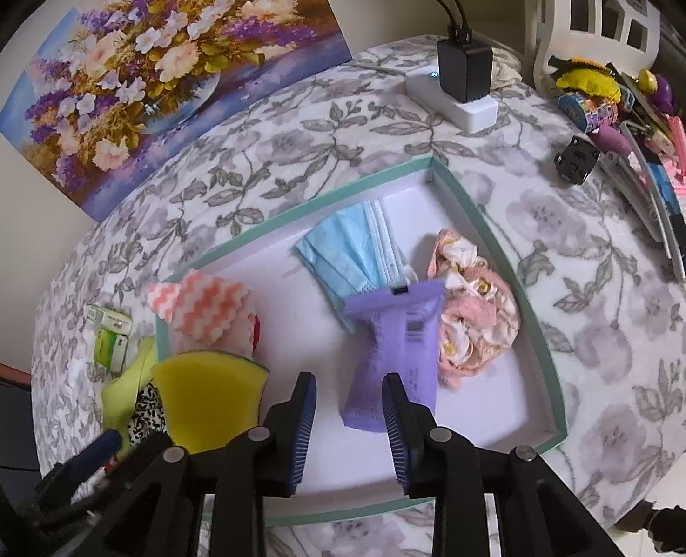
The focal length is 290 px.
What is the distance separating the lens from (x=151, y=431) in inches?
7.99

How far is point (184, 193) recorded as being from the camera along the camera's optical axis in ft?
1.155

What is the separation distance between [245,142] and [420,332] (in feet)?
1.126

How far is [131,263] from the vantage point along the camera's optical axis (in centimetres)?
33.8

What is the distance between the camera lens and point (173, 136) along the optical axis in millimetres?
392

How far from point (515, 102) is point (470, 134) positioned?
0.107 meters

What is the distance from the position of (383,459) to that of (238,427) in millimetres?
100

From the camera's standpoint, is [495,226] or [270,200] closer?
[495,226]

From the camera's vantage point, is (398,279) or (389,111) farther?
(389,111)

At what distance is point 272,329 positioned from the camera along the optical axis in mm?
228

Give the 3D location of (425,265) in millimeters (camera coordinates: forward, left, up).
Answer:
(212, -62, 10)

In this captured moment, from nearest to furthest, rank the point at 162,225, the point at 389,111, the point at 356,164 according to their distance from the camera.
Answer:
the point at 356,164 < the point at 389,111 < the point at 162,225

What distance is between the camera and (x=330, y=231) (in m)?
0.217

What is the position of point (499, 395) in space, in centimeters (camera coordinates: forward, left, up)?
(16.1, -10.6, -7.7)

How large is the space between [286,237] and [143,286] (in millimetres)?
220

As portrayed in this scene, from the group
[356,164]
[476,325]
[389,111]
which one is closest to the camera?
[476,325]

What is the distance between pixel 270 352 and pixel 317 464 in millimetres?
97

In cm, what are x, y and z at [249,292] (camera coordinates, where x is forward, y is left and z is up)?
(21.7, 7.3, -1.1)

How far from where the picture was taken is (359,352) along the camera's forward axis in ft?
0.659

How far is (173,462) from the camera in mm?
57

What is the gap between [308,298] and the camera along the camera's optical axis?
0.751 feet

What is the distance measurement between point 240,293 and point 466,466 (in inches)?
7.62

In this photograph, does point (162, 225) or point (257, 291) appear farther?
point (162, 225)
